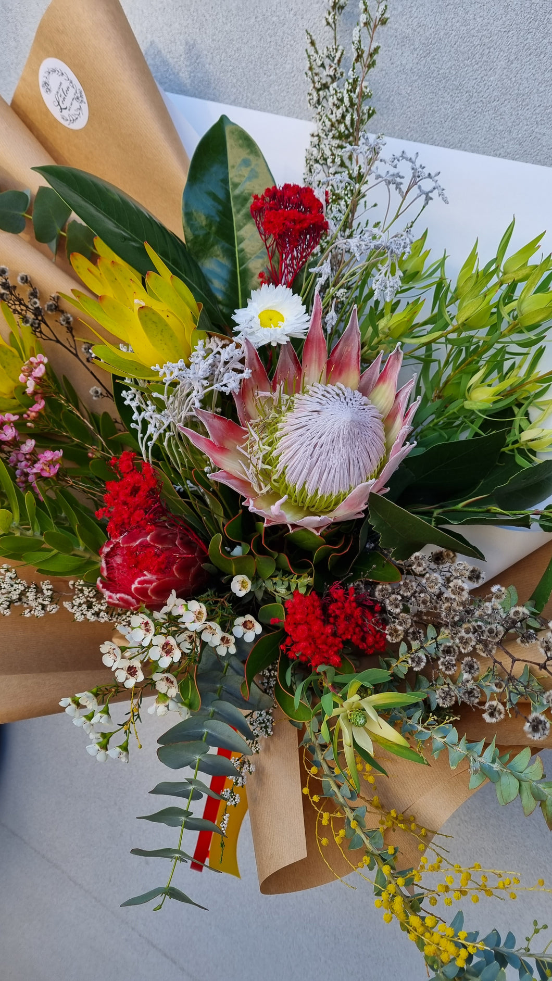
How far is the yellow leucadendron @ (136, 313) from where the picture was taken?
47.7 cm
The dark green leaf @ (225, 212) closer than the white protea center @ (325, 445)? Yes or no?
No
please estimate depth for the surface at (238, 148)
54.3 cm
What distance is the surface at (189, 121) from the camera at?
70.8 cm
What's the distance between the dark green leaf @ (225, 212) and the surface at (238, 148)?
4.6 cm
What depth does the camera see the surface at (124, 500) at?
45.4 cm
